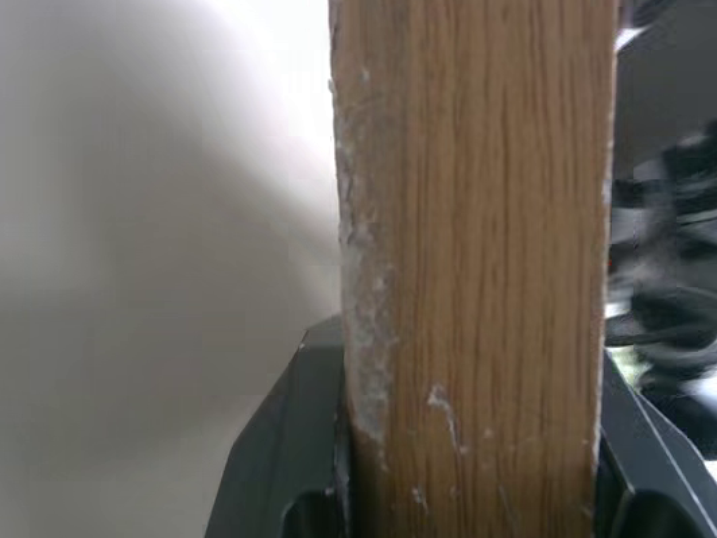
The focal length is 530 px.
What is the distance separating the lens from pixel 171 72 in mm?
145

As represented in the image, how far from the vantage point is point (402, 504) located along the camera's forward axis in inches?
2.35

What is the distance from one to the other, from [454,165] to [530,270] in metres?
0.014

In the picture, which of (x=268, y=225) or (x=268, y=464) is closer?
(x=268, y=464)

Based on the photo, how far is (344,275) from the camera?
0.063 meters

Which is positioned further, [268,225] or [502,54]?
[268,225]

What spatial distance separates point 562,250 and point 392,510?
3.5cm

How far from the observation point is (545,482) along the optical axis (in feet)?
0.192

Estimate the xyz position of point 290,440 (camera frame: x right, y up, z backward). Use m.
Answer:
(-0.008, -0.020, -0.062)

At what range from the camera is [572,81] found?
58 mm

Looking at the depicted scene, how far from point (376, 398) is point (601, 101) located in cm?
4.2

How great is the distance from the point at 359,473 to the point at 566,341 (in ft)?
0.093

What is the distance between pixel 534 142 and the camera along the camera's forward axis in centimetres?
5.8

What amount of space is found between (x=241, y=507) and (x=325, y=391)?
1.7cm

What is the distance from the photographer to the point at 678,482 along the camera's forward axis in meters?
0.056

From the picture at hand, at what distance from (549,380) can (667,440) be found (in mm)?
19

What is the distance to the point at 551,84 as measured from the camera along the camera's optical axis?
0.190 feet

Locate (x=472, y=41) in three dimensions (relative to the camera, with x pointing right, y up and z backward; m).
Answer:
(0.012, 0.024, -0.057)

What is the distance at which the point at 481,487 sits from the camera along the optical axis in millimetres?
59

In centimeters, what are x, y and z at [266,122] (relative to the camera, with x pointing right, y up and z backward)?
(-2.9, 4.7, -17.3)

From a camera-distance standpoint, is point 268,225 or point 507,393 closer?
point 507,393
